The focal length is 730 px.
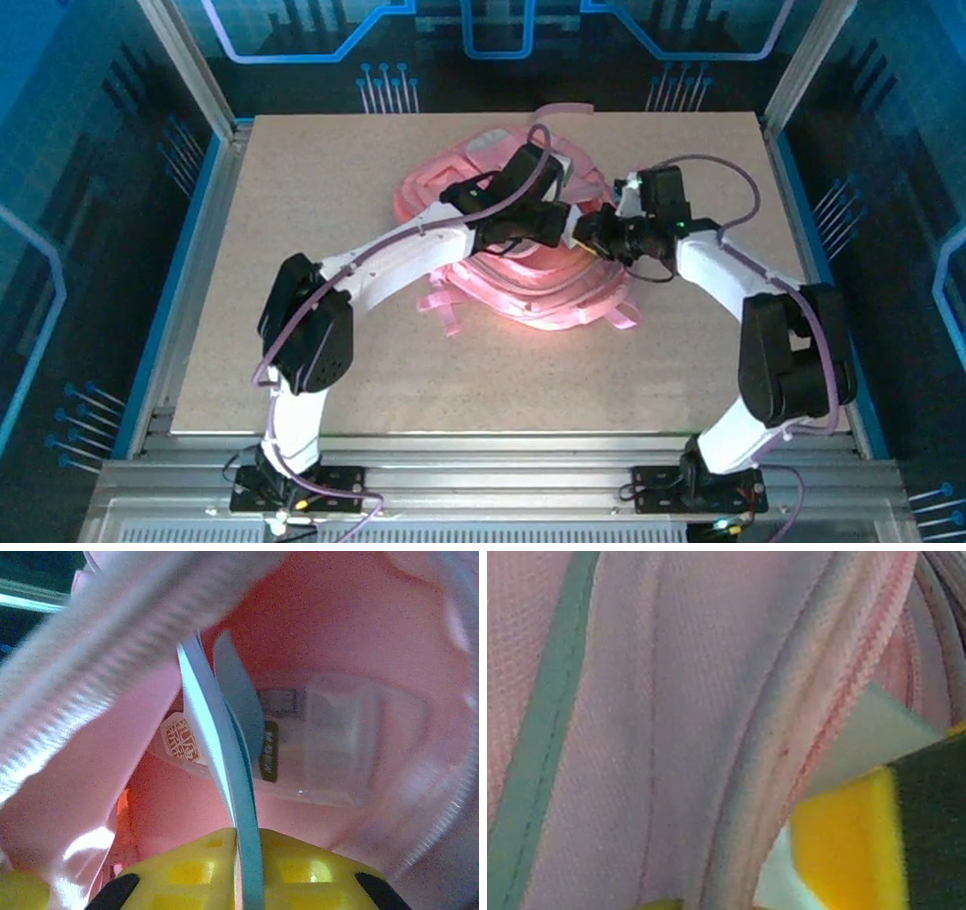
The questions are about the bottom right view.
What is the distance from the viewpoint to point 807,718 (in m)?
0.094

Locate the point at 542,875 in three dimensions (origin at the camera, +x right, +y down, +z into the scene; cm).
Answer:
(-3.8, 2.9, 14.9)

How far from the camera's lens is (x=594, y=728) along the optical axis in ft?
0.508

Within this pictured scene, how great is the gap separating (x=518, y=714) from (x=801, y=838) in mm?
69

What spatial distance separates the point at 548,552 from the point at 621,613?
0.032m

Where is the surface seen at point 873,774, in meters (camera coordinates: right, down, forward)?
(0.023, 0.007, 0.117)

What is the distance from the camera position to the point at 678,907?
89 millimetres

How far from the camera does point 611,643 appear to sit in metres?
0.156

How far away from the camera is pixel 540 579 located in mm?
170

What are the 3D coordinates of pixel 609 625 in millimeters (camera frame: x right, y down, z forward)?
(-25, -23, 157)

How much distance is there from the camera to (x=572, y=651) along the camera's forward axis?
0.160 metres

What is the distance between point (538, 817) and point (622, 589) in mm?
52

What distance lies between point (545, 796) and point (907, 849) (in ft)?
0.253

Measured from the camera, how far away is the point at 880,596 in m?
0.103

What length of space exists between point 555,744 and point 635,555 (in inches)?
1.76

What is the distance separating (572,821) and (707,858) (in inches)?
2.87

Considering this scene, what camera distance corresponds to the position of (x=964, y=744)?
0.351 ft

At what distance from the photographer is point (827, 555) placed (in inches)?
4.12
